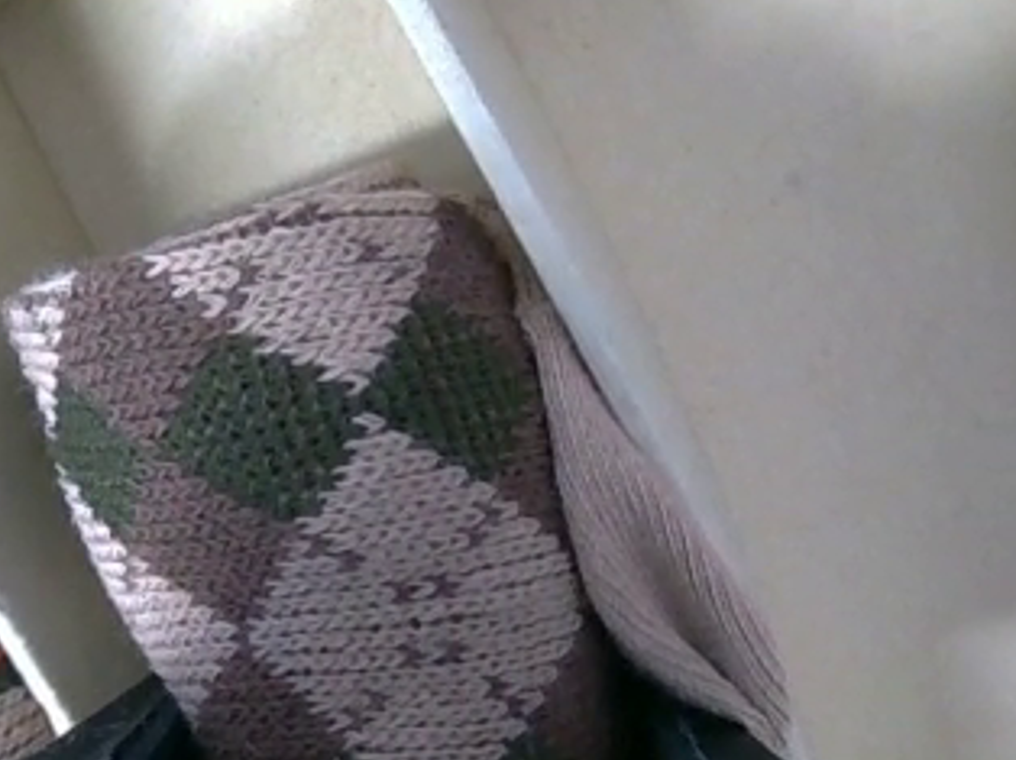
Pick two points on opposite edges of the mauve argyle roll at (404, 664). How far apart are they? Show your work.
Real size ≈ 3.6 cm
Edges: (197, 733), (584, 605)
Apparent size = √((584 - 197)² + (733 - 605)²) = 408 px
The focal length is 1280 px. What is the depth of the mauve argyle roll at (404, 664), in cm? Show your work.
Distance = focal length · real size / apparent size = 1280 · 3.6 / 408 = 11.3 cm
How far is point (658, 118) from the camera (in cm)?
13.6
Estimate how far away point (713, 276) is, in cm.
14.2
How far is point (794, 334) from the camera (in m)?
0.144
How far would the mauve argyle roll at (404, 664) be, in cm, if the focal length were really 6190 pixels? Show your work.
Distance = focal length · real size / apparent size = 6190 · 3.6 / 408 = 54.6 cm
